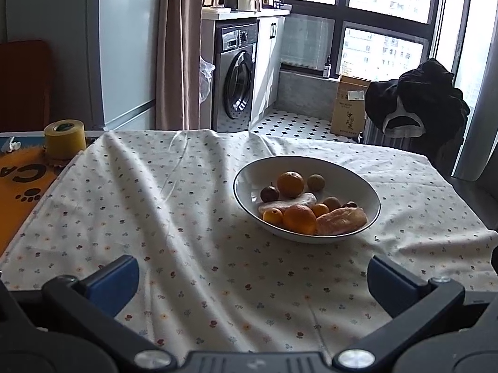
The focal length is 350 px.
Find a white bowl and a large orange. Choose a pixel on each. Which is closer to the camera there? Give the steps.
White bowl: at (345, 185), depth ≈ 52.2 cm
Large orange: at (299, 218), depth ≈ 41.3 cm
Depths: 41.3 < 52.2
Closer to the camera: large orange
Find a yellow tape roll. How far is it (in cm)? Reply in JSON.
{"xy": [65, 136], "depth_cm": 55.2}
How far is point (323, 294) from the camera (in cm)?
35.8
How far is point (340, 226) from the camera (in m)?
0.425
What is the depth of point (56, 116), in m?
1.090
